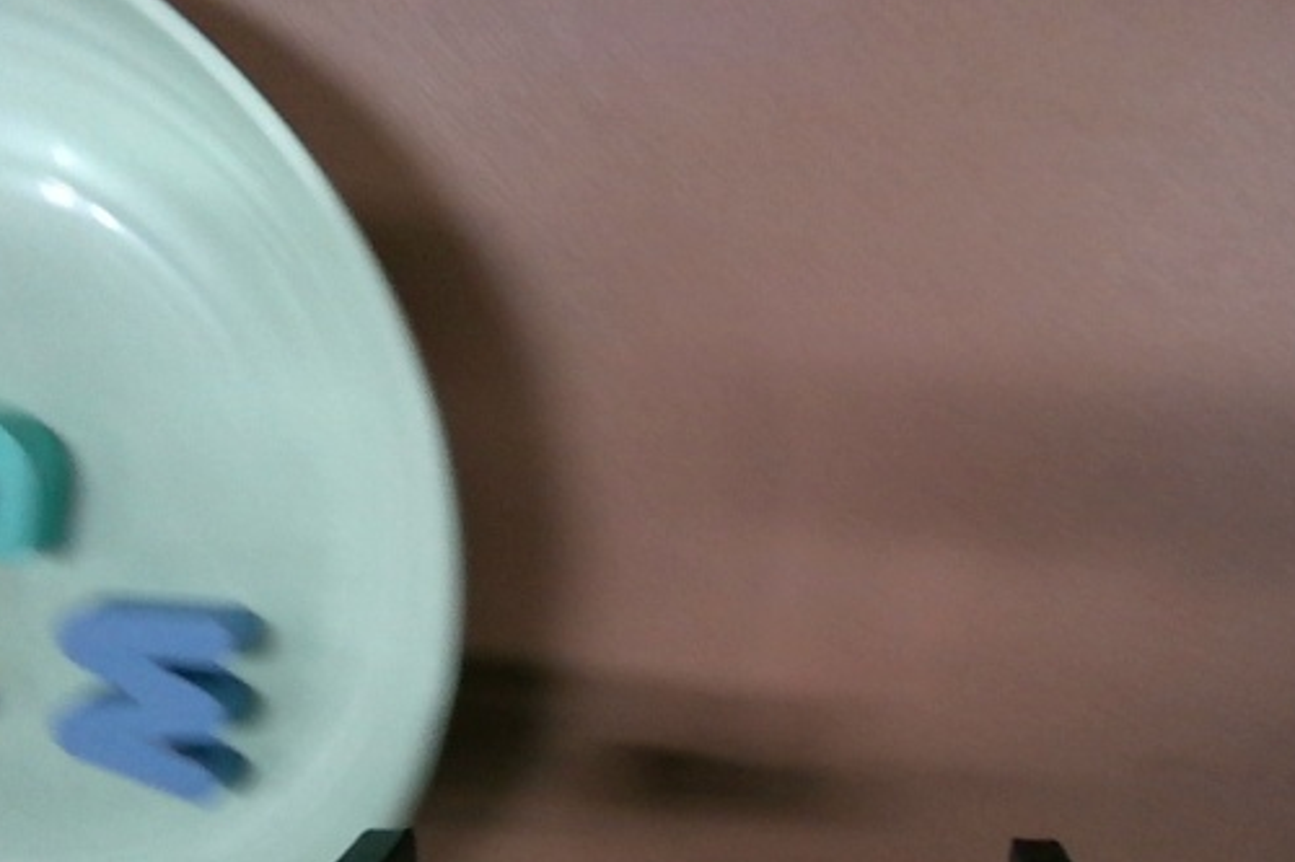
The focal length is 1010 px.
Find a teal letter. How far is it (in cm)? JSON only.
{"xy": [1, 480], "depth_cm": 17.2}
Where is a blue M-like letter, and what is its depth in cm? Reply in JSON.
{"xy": [159, 697], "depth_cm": 18.1}
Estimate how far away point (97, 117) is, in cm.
16.4
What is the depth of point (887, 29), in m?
0.162
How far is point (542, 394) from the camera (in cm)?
17.8
